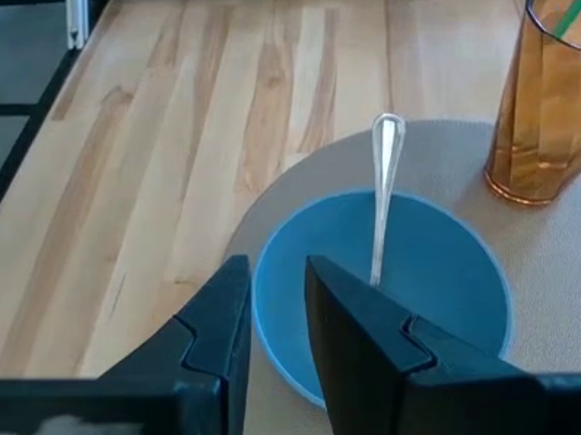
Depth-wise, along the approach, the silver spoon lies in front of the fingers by 8.8 in.
